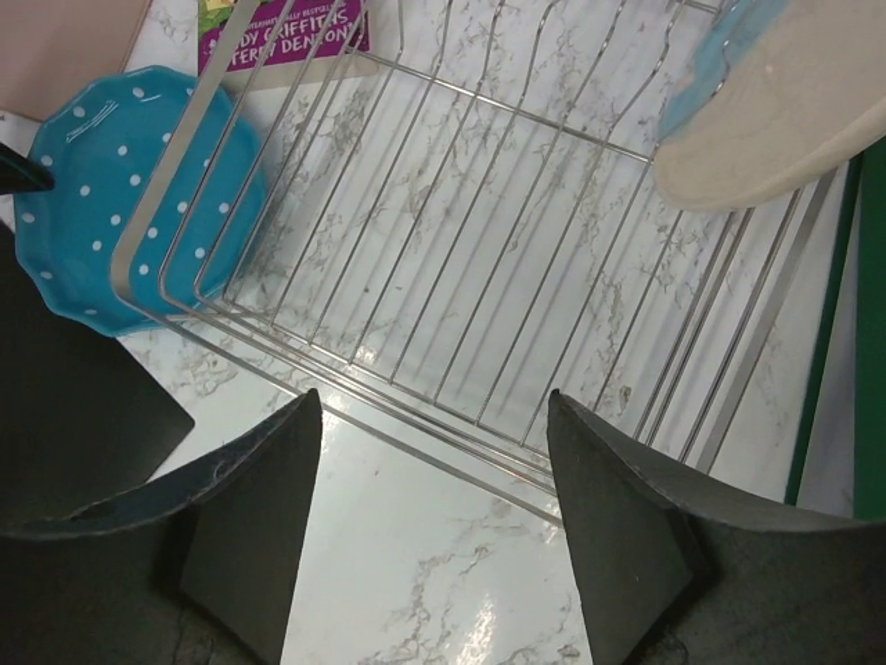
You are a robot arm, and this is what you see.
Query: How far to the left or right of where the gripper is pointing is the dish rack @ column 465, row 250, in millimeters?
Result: To be in line with the dish rack @ column 465, row 250, the fingertips should slide 21 mm right.
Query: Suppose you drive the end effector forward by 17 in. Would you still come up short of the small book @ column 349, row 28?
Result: Nope.
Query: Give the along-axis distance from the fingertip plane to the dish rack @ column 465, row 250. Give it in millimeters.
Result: In the pointing direction, the distance still to close between the jaws and the dish rack @ column 465, row 250 is 203 mm.
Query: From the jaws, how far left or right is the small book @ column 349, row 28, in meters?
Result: With respect to the gripper tips, the lateral displacement of the small book @ column 349, row 28 is 0.059 m left.
